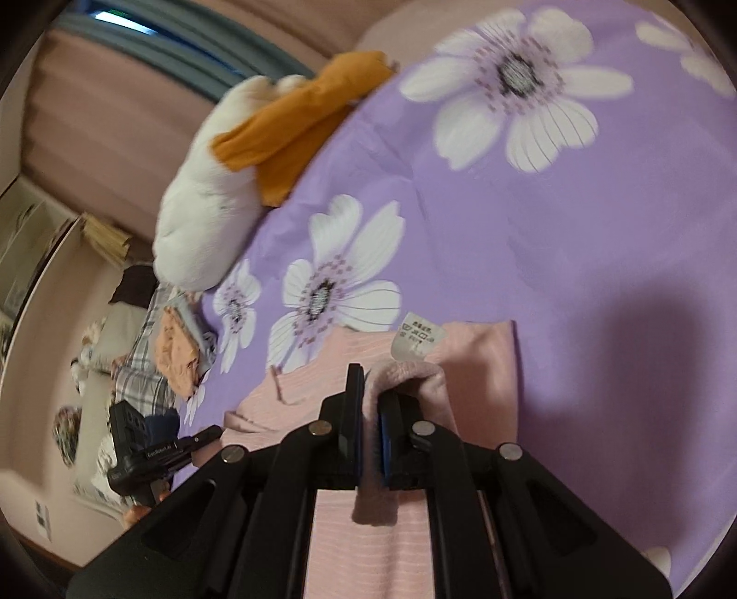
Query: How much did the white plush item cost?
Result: Can't tell from the photo.
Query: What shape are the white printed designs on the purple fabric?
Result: Flower-shaped, with rounded petals.
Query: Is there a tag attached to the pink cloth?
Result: Yes, a small pale tag sticks out from the pink cloth's edge.
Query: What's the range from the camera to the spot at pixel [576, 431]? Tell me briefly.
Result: The z-distance from the camera to the spot at pixel [576, 431] is 9.3 cm.
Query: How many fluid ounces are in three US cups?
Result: Three US cups equal 24 US fluid ounces.
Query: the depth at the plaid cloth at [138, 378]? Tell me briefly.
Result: In camera coordinates, the plaid cloth at [138, 378] has a depth of 87.6 cm.
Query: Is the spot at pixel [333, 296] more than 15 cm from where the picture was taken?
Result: Yep
